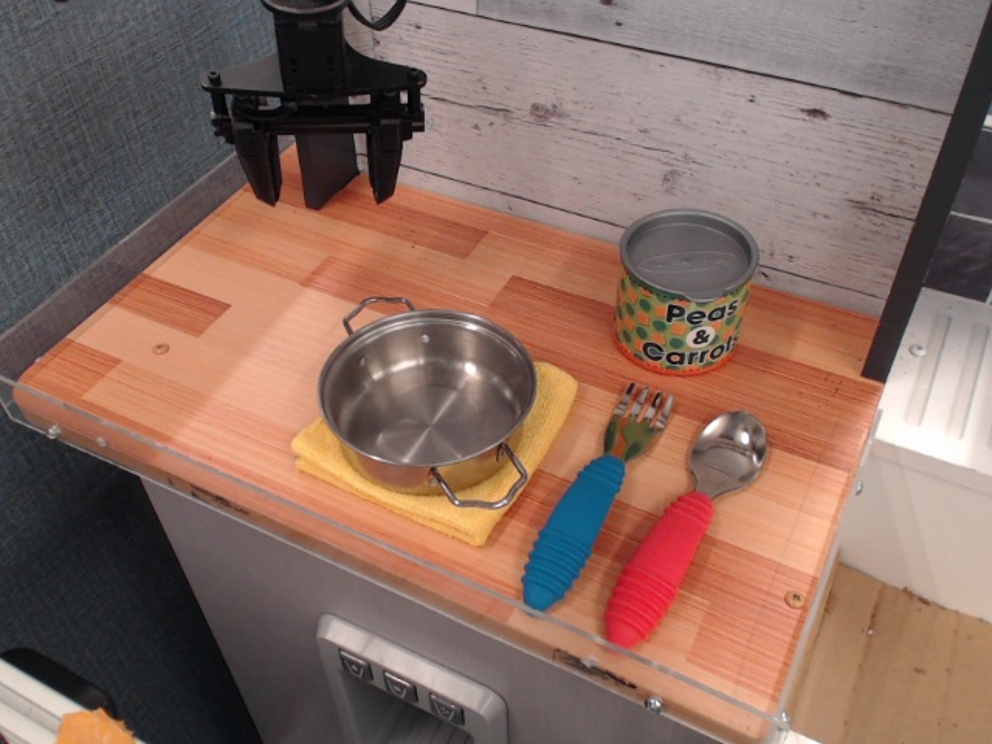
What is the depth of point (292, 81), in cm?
42.9
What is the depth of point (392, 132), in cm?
45.2
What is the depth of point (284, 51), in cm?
41.7
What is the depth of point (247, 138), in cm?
44.5
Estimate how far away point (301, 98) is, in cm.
43.4
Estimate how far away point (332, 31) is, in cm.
41.3
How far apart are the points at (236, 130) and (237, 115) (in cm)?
0.8
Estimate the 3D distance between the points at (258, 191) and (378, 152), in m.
0.065
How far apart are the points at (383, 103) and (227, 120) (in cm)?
7.5
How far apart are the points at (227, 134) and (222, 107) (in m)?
0.013
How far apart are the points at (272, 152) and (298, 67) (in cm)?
6.1
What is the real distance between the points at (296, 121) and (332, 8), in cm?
6.8
